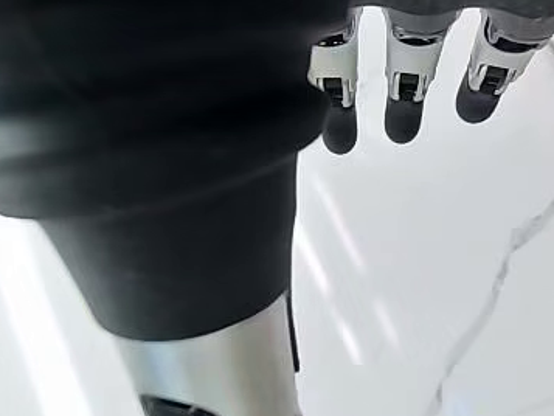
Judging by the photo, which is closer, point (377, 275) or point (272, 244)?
point (272, 244)

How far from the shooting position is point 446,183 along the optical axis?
0.499 metres

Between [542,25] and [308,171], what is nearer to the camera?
[542,25]

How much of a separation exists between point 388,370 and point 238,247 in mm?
439

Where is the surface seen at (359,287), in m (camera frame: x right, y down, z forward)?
(0.089, 0.086, 0.493)

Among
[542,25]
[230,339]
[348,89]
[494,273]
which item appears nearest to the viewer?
[230,339]

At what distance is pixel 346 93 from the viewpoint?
0.160 meters

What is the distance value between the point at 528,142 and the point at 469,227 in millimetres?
106

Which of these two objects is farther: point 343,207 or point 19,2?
point 343,207

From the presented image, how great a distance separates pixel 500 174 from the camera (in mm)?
478

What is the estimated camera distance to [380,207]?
20.29 inches

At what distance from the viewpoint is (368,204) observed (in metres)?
0.520

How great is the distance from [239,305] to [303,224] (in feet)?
1.537

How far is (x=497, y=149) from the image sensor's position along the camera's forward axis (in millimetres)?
485

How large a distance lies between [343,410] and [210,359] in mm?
438

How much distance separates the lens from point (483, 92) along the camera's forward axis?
168mm

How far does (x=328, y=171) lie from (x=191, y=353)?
1.595 ft

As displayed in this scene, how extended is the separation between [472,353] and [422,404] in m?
0.071

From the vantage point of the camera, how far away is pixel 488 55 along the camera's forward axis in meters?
0.146

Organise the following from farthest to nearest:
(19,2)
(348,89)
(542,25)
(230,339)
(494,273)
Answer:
(494,273)
(348,89)
(542,25)
(230,339)
(19,2)

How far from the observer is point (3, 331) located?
58.3 cm

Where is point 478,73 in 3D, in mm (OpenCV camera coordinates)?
(69, -46, 159)

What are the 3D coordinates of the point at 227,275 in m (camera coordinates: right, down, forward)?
(-0.006, 0.009, 0.062)
